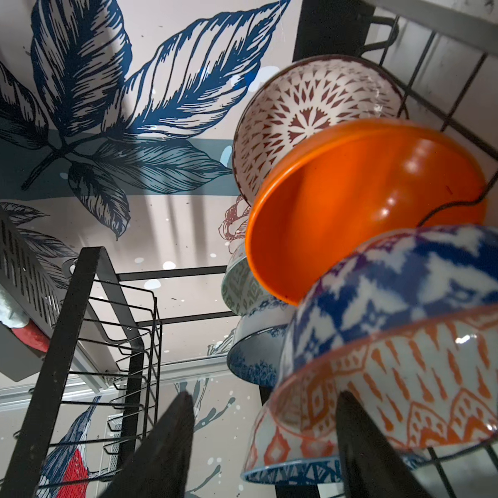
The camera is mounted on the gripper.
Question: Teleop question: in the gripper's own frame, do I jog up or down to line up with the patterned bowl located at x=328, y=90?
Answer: up

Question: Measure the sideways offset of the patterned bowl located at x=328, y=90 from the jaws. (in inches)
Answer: 1.6 inches to the right

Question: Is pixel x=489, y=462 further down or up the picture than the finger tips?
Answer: down

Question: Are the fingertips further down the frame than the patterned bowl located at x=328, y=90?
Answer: yes

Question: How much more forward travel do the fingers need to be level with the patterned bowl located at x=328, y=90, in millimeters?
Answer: 127 millimeters

